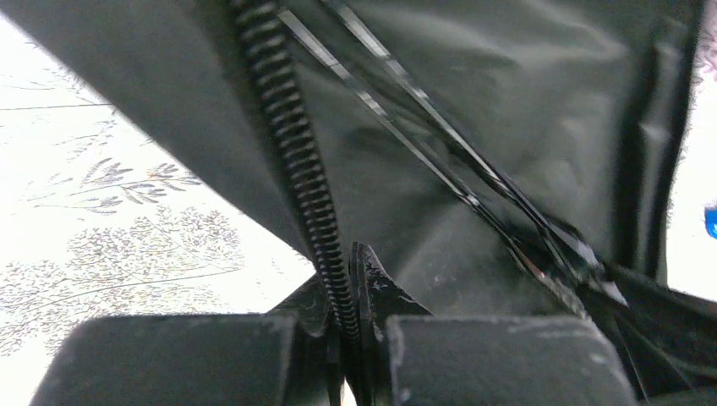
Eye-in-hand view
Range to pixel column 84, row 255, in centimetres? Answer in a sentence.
The distance between the lens and pixel column 84, row 255 is 23.0 centimetres.
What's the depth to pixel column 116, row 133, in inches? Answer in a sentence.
The distance between the lens and pixel column 116, row 133 is 9.3 inches.
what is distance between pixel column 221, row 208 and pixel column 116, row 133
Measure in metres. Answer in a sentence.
The direct distance between pixel column 221, row 208 and pixel column 116, row 133 works out to 0.081 metres.
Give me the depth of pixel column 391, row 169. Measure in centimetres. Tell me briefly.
Pixel column 391, row 169 is at a depth of 25.8 centimetres.
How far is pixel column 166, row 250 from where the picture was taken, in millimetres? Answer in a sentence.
Seen from the camera, pixel column 166, row 250 lies at a depth of 245 millimetres.
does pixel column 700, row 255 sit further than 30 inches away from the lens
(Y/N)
N.
